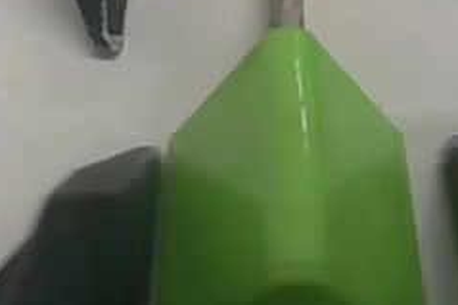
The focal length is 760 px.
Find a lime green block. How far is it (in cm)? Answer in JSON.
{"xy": [286, 217], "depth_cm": 7.5}
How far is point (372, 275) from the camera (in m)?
0.078
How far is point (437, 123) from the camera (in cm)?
10.3
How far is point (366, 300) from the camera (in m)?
0.076
